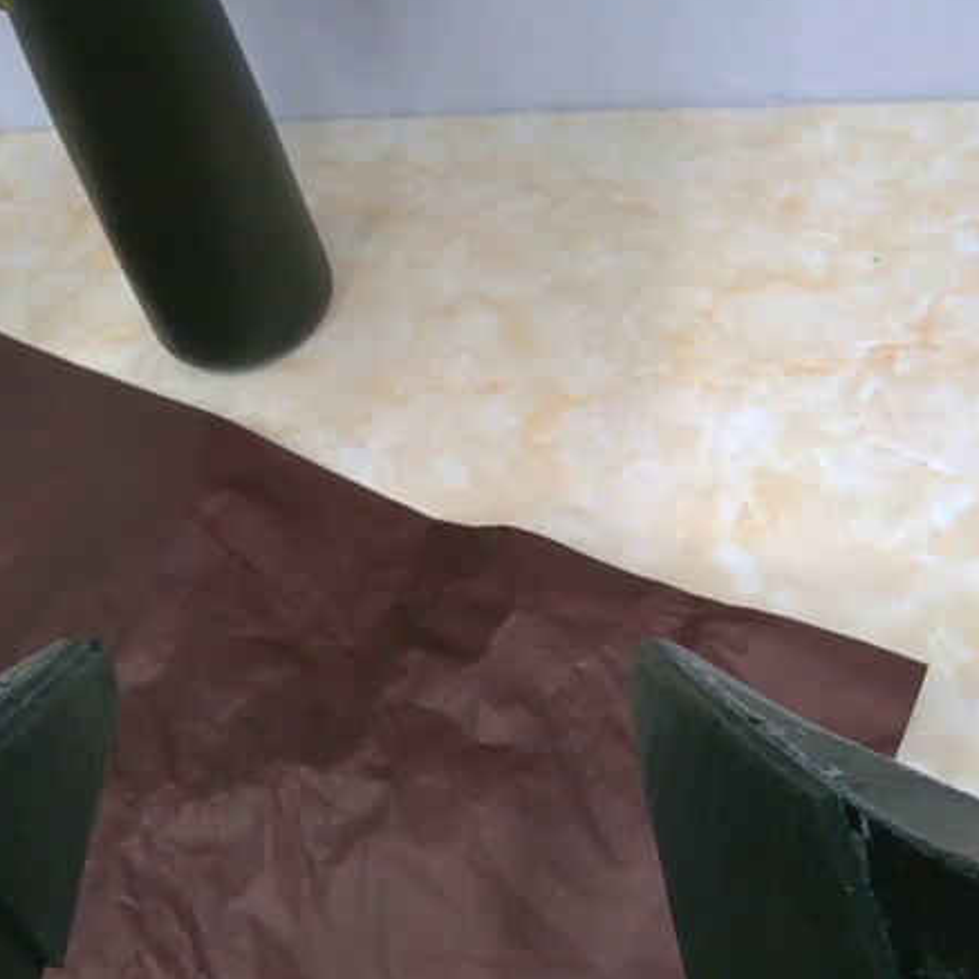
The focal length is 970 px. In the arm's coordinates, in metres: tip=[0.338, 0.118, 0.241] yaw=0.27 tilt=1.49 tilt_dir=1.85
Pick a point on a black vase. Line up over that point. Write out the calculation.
Black vase: at (128, 43)
Where the gripper would land: (512, 956)
Offset right in the image ≈ -0.106 m
Offset up in the image ≈ 0.298 m
Image right, in the arm's axes = (cos(yaw), sin(yaw)) = (cos(0.27), sin(0.27)) = (0.964, 0.267)
Image up, in the arm's axes = (-sin(yaw), cos(yaw)) = (-0.267, 0.964)
Move = offset right · image right + offset up · image up = -0.106 · (0.964, 0.267) + 0.298 · (-0.267, 0.964) = (-0.182, 0.259) m
New position = tip + move = (0.338, 0.118) + (-0.182, 0.259) = (0.156, 0.377) m
Length of the move = √((-0.182)² + 0.259²) = 0.317 m
Lined up before the move (within 0.02 m)? 0.317 ≥ 0.02, so no
